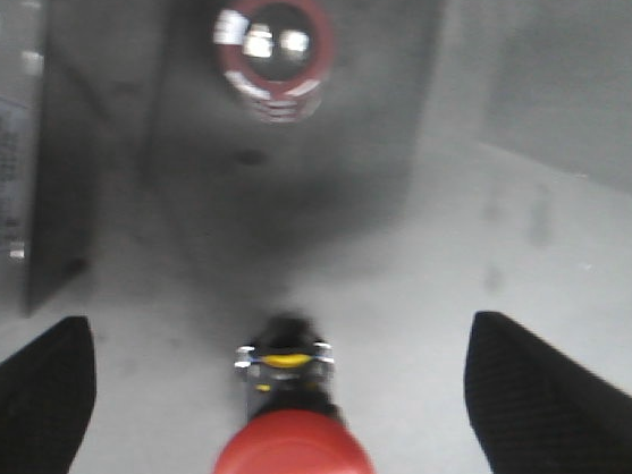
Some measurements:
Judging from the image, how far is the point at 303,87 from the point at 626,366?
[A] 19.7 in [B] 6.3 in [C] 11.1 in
B
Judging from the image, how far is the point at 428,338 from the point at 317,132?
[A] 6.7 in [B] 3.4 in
B
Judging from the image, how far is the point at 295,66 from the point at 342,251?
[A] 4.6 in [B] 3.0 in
B
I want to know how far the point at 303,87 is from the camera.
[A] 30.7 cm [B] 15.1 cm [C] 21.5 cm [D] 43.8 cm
B
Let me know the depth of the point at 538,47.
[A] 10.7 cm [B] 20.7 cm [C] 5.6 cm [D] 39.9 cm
B
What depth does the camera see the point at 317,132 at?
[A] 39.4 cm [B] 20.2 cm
B
